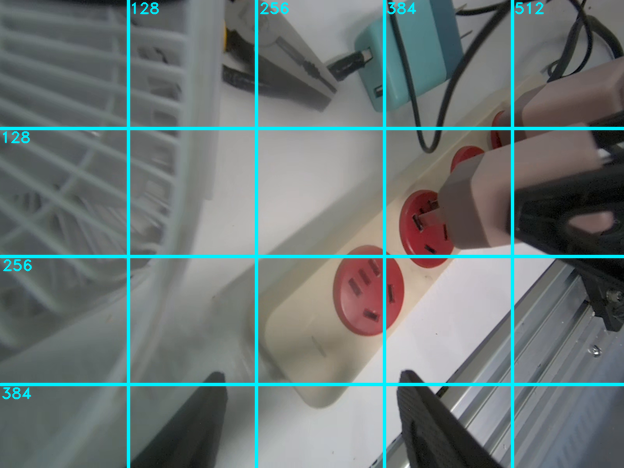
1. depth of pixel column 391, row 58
I'd estimate 13.2 cm.
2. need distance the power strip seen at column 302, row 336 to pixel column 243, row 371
~3.9 cm
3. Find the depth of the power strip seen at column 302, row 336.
Estimated at 10.5 cm.
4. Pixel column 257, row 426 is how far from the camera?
Close to 12.3 cm.
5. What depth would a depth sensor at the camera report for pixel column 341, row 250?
11.5 cm from the camera.
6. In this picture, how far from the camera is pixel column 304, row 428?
13.2 cm from the camera.
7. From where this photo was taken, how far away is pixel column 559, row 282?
Roughly 23.1 cm from the viewpoint.
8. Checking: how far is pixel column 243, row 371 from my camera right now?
About 12.2 cm from the camera.
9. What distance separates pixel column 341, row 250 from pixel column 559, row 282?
About 23.7 cm, straight-line.
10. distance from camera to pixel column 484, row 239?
Around 10.1 cm.
